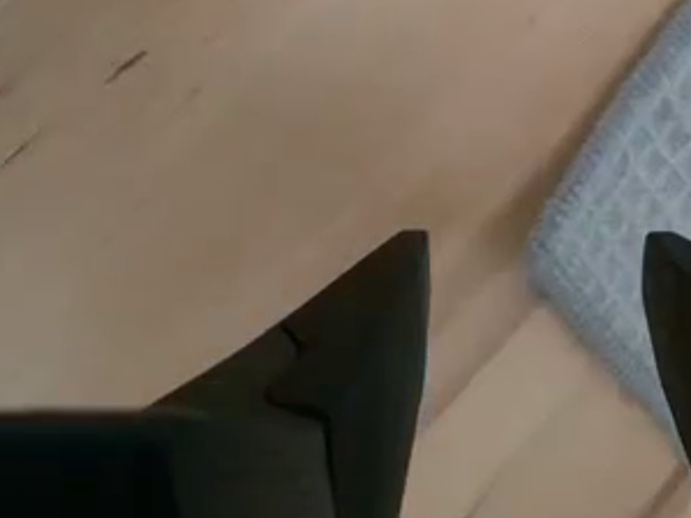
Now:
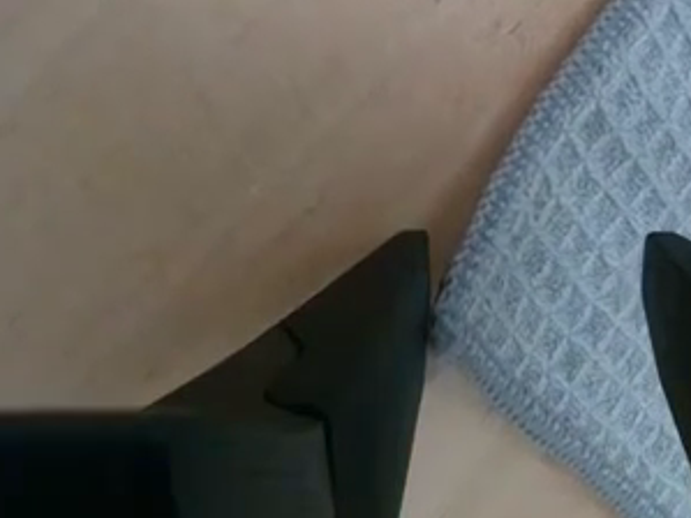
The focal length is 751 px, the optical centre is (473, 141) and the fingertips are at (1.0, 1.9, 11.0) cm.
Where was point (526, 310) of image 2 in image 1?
[608, 260]
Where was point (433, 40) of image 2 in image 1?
[533, 47]
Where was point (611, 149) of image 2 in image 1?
[675, 132]
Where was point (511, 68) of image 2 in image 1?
[595, 66]
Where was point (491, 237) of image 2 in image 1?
[578, 192]
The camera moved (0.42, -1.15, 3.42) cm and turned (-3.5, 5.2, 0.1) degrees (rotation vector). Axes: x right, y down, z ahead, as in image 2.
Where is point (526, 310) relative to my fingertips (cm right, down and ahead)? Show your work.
Same point in image 1: (608, 260)
Lens distortion: small
Without the rotation = (608, 260) rotated by (3.5, -5.2, -0.1) degrees = (538, 212)
Parallax in y = 212 - 310 = -98 px
Pixels from centre = 212 - 141 = 71 px
Depth = (focal length * move down - pixels from centre * move ahead) / parallax = (751 * (-1.15) - 71 * 3.42) / (-98) = (-863.65 - 242.82) / (-98) = -1106.47 / (-98) = 11.3 cm
Right of the camera = (x - centre x) * depth / focal length = (526 - 473) * 11.3 / 751 = 0.8 cm
Down from the camera = (y - centre y) * depth / focal length = (310 - 141) * 11.3 / 751 = 2.5 cm
Offset = (right, down, depth) - fingertips = (0.8, 2.5, 11.3) - (1.0, 1.9, 11.0) = (-0.2, 0.6, 0.3) cm
Between the fingers? yes
